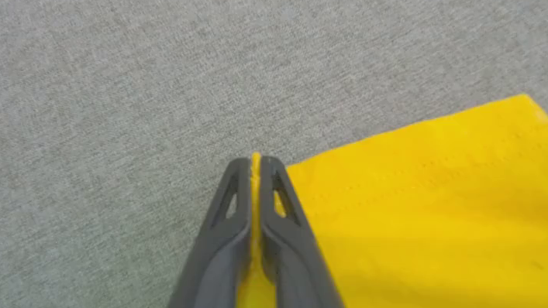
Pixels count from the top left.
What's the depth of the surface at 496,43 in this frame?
Its depth is about 5.5in.
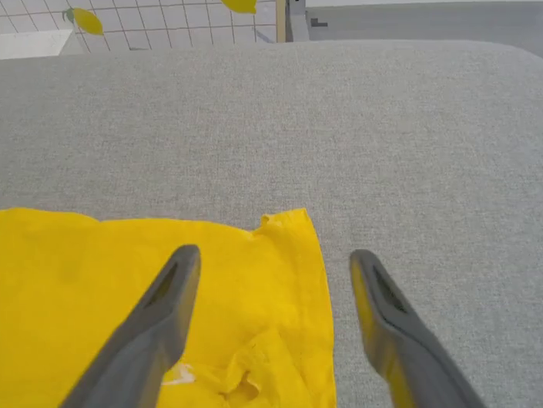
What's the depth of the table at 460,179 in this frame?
Its depth is about 10.9in.
